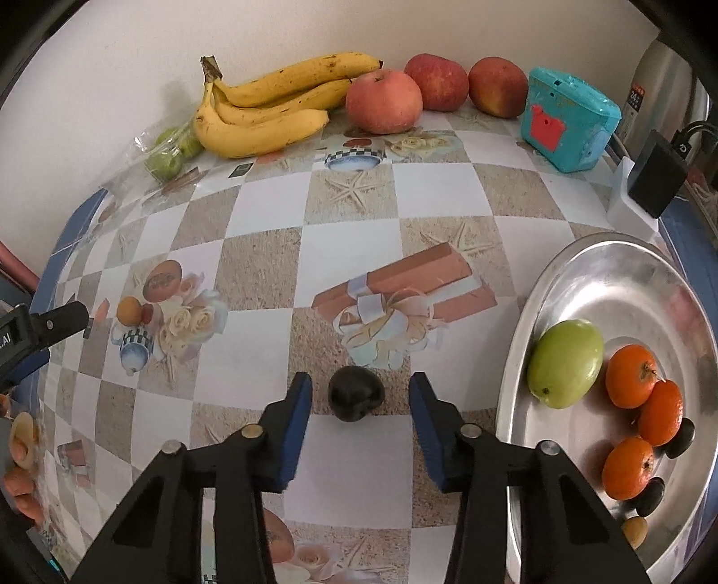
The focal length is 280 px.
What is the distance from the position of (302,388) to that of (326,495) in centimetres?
6.6

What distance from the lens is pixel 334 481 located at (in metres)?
0.120

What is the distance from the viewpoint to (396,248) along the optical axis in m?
0.169

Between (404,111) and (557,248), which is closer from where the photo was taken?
(557,248)

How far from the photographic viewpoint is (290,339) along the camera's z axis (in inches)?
6.10

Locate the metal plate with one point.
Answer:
(628, 288)

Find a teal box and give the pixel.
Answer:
(568,119)

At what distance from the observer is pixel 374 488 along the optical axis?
116 millimetres

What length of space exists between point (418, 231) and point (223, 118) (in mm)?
265

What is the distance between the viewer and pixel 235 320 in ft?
0.544

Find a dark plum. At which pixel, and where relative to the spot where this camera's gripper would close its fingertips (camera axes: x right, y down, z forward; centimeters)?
(356,399), offset (-0.2, 0.3, -1.2)

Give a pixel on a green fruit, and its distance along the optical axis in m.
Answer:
(566, 369), 0.094 m

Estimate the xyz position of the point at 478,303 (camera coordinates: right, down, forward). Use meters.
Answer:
(0.069, -0.003, 0.146)

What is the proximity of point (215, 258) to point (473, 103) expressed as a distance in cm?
32.3

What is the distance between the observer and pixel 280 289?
169mm

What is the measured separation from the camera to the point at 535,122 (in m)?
0.174

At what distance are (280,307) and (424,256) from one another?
94 mm

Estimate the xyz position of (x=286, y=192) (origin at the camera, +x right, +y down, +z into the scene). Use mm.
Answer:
(-58, -95, 205)

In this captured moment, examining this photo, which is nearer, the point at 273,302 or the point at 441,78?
the point at 273,302

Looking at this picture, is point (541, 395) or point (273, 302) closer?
point (541, 395)

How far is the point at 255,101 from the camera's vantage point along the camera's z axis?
0.767ft

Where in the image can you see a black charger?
[658, 180]
